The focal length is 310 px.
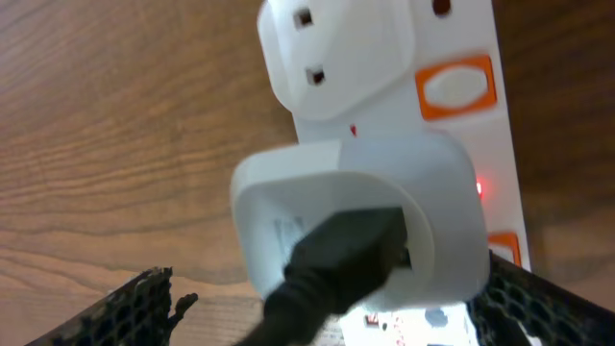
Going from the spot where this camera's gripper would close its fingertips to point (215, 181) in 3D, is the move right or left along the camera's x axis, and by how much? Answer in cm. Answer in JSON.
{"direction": "left", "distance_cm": 4.6}

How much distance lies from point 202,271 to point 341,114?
0.435 ft

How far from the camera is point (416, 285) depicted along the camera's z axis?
7.0 cm

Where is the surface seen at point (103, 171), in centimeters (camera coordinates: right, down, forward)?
(-13.0, 0.0, 20.0)

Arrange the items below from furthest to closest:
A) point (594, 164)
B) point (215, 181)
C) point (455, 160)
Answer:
point (215, 181)
point (594, 164)
point (455, 160)

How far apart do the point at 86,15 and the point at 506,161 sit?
22.2 centimetres

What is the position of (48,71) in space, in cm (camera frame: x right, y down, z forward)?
(-16.8, -6.5, 20.2)

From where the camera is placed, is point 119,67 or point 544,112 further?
point 119,67

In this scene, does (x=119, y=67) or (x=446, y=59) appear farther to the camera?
(x=119, y=67)

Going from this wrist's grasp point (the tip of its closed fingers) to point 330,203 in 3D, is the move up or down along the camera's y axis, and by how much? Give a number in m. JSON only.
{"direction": "up", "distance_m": 0.027}

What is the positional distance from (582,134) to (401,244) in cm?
8.3

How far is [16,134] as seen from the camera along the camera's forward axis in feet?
0.766

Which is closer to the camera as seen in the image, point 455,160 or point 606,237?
point 455,160

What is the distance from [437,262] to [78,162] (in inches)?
9.15

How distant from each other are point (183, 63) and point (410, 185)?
13.6cm

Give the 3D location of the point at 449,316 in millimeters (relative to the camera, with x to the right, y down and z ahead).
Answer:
(48, 48, 103)

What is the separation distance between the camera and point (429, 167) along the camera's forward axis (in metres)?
0.068

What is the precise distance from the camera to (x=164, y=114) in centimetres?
16.9

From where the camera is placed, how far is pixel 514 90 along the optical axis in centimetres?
10.3

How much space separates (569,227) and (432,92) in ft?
0.225

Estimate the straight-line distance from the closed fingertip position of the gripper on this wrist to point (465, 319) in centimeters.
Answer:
5.5

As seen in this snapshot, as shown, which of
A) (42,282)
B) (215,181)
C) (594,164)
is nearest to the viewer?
(594,164)

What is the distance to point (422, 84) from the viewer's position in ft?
0.294

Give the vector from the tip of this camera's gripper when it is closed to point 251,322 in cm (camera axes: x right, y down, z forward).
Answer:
(-3.0, 5.0, 7.9)

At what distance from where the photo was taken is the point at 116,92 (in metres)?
0.180

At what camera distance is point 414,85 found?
0.296 feet

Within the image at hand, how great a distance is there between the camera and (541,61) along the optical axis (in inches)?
3.87
